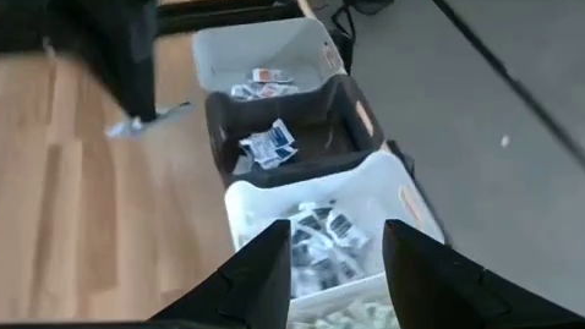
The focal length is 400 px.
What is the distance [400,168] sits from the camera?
1.410ft

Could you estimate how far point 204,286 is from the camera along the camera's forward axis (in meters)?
0.068

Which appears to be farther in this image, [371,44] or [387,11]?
[387,11]

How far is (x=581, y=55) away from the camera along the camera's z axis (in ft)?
7.022

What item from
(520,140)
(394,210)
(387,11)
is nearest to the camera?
(394,210)

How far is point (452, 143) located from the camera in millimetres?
1709

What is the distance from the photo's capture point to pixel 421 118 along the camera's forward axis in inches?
71.22

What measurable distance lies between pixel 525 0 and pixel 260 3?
2.454 metres

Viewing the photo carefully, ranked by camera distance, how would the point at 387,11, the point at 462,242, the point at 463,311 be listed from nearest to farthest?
the point at 463,311, the point at 462,242, the point at 387,11

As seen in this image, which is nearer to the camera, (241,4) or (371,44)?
(241,4)

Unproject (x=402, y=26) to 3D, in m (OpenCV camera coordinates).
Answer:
(0.636, -0.803, 2.276)

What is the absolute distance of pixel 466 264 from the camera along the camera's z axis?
7.4cm

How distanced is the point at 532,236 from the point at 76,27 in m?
1.614

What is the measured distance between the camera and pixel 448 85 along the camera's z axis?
6.427ft

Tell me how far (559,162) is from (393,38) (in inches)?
41.54

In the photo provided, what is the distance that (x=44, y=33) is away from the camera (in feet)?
0.691

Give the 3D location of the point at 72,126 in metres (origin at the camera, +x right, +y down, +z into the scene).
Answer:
(-0.312, -0.054, 0.568)

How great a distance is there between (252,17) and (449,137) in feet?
4.181

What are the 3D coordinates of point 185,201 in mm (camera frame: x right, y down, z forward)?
(-132, 45, 494)

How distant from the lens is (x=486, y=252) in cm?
138.4

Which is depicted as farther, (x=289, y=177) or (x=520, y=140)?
(x=520, y=140)

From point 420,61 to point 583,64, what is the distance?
909 millimetres

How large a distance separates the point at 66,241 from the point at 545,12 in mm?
2868
